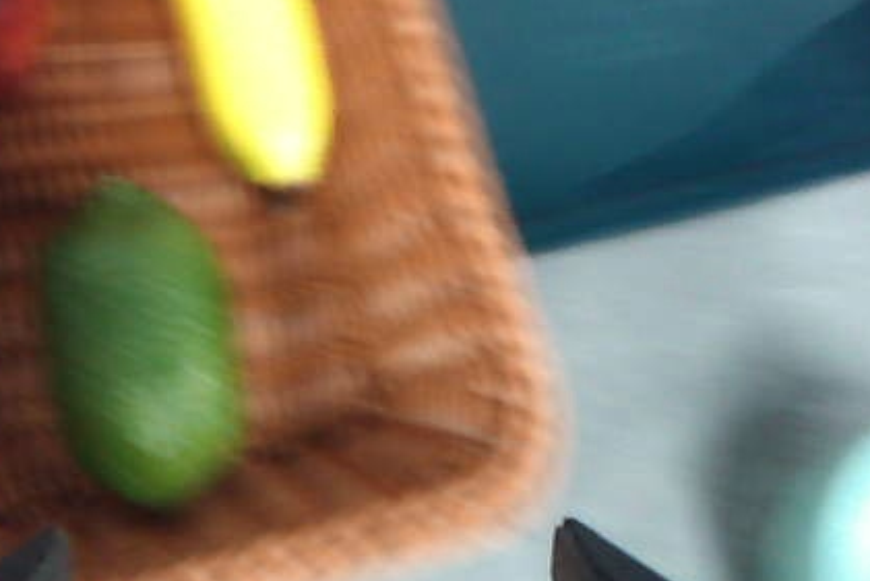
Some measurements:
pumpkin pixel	Pumpkin not found
basket (x, y)	(468, 451)
